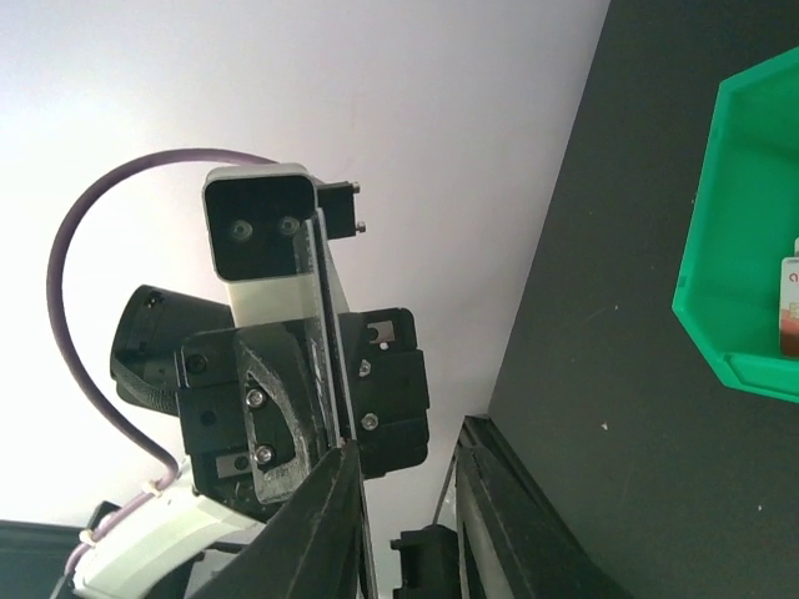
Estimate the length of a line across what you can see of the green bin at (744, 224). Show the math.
Actual span ≈ 18.3 cm
Edges: (735, 75), (735, 387)
Apparent span = 387 - 75 = 312 px
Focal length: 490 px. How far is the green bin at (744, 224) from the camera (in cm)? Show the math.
Distance from the camera = focal length * actual span / apparent span = 490 * 18.3 / 312 = 28.7 cm
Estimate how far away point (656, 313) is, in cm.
41.7
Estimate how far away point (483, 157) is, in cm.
68.9
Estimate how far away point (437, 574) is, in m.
0.44
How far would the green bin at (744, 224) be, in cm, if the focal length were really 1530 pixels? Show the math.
Distance from the camera = focal length * actual span / apparent span = 1530 * 18.3 / 312 = 89.7 cm
